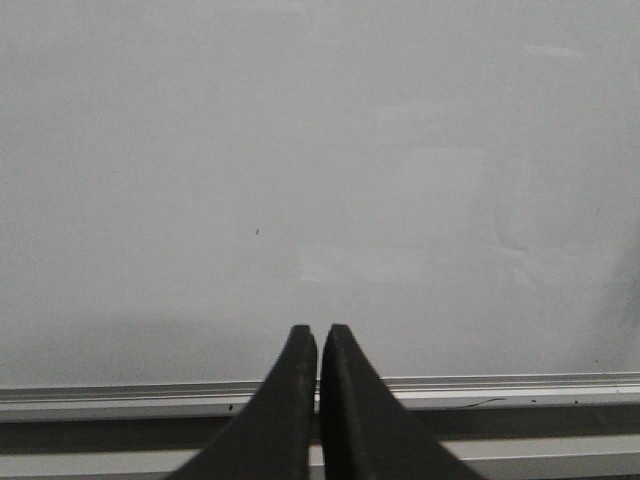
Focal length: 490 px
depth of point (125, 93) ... 20 cm.
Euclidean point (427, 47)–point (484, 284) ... 12 cm.
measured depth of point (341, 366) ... 9 cm.
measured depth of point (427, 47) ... 20 cm.
